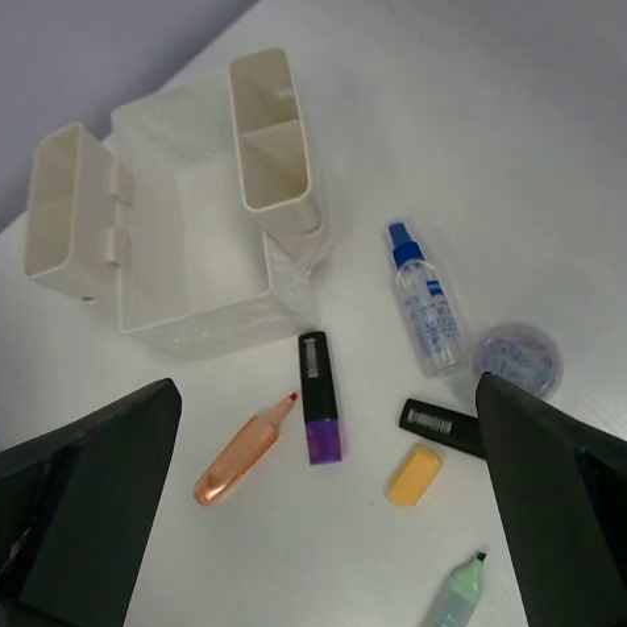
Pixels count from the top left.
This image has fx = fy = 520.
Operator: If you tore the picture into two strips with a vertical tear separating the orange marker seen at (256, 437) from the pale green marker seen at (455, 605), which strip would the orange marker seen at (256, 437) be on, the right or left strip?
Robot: left
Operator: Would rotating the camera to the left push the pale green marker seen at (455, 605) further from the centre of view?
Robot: yes
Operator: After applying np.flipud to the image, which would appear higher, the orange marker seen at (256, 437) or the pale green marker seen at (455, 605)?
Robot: the pale green marker
